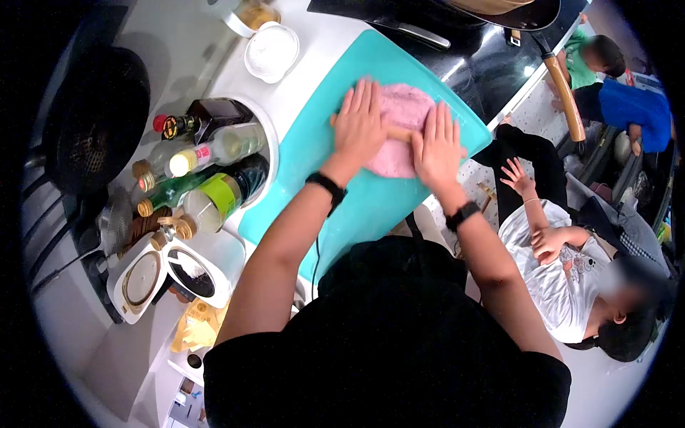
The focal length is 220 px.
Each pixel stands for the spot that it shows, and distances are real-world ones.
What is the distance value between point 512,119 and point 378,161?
1253mm

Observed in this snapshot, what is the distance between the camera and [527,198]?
0.604 m

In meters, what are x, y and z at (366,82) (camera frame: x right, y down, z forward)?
(0.022, -0.242, 0.353)

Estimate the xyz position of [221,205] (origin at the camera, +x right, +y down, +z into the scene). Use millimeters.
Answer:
(-200, -12, 286)

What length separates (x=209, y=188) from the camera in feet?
0.906

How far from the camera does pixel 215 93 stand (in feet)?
1.291

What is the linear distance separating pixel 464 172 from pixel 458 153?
101.5 centimetres

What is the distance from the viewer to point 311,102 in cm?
39.6

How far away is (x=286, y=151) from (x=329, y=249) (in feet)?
0.881

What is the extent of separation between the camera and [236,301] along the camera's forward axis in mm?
234

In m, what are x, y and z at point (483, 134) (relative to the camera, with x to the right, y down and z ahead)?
(0.278, -0.173, 0.392)

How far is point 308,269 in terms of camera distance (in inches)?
23.52

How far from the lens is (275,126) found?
0.428 meters

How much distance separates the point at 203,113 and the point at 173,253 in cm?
43.7

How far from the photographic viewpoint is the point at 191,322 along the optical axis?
0.456 m

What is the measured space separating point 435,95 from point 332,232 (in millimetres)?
396

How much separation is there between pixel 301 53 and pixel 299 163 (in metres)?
0.237

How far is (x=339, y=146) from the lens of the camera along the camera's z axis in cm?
38.2
